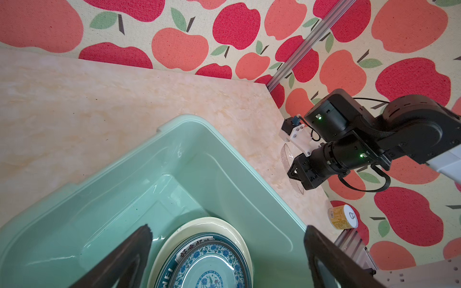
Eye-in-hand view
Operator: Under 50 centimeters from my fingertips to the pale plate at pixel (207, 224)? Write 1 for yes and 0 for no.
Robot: 1
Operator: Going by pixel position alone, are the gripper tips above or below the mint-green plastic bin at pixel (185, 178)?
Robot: below
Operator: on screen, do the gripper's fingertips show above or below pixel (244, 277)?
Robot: above
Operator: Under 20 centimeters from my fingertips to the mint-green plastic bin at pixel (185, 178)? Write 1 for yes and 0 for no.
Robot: 0
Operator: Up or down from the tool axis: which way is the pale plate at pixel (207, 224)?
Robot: down
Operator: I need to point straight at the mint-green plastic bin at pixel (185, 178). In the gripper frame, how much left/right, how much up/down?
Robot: 9.7 centimeters left, 14.8 centimeters down
